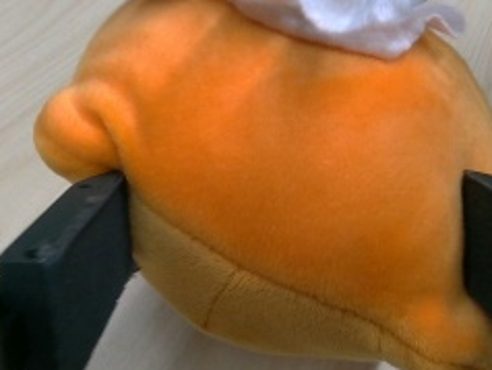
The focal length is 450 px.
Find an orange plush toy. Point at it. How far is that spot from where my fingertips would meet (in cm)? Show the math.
Where the fingertips would meet: at (290, 197), depth ≈ 11.4 cm
Orange plush toy: at (280, 176), depth ≈ 7.9 cm
Forward = object depth - fingertip depth = 7.9 - 11.4 = -3.5 cm
Right of the fingertips ≈ -0.5 cm
Down from the fingertips ≈ -0.6 cm
Distance = √(forward² + right² + down²) = √((-3.5)² + (-0.5)² + (-0.6)²) = 3.6 cm
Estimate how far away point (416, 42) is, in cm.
8.8
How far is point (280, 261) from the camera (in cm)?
8.0
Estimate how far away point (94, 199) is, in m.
0.080
